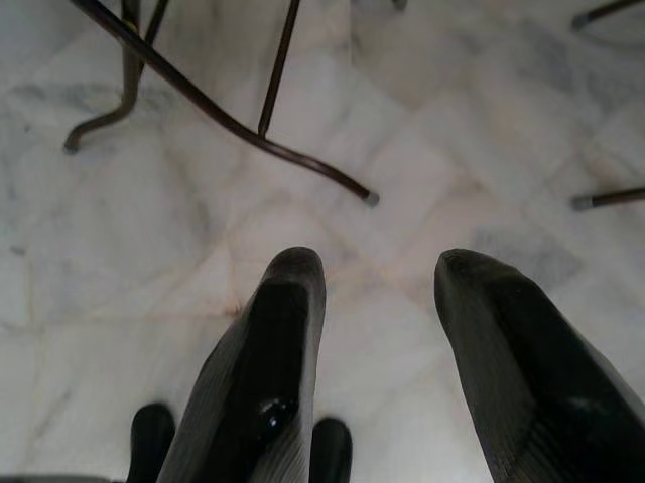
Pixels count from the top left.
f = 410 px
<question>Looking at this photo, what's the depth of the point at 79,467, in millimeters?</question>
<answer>669 mm</answer>
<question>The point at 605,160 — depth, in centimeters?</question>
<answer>82.9 cm</answer>
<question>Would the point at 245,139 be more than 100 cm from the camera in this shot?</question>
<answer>No</answer>
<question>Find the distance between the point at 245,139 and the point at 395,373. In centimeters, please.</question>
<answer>45.3 cm</answer>
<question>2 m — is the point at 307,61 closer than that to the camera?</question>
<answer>Yes</answer>
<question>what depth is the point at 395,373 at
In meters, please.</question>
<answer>0.669 m</answer>
